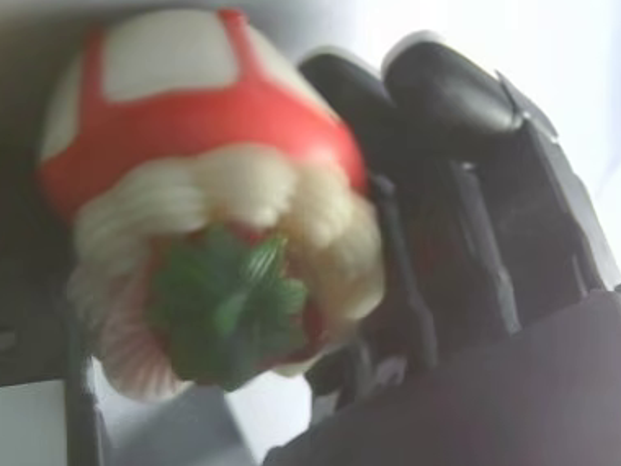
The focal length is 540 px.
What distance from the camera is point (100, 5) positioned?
0.364 feet

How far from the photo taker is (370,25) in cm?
14.5

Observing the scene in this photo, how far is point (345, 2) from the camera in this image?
136 millimetres

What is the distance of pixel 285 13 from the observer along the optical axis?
0.428ft
